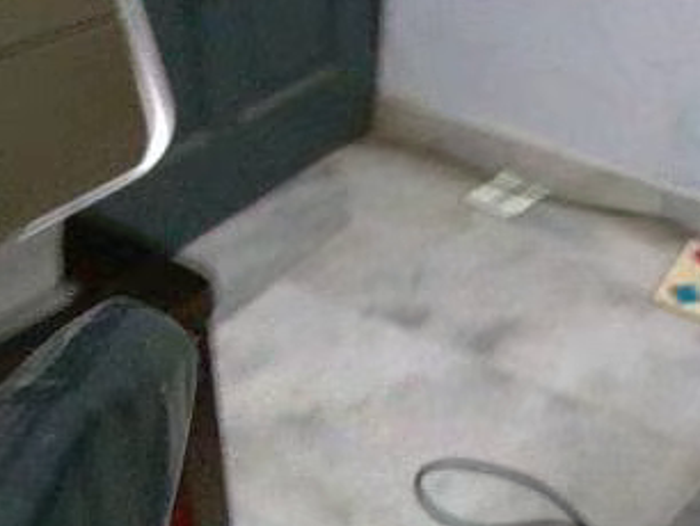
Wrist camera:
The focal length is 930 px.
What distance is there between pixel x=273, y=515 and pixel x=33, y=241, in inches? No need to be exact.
20 inches.
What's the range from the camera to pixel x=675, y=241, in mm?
1407 millimeters.
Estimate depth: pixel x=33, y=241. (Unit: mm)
575 millimeters.
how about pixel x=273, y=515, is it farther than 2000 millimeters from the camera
No.
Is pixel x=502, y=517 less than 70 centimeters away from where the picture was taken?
No.
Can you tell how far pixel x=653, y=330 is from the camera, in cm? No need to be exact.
124 centimeters.
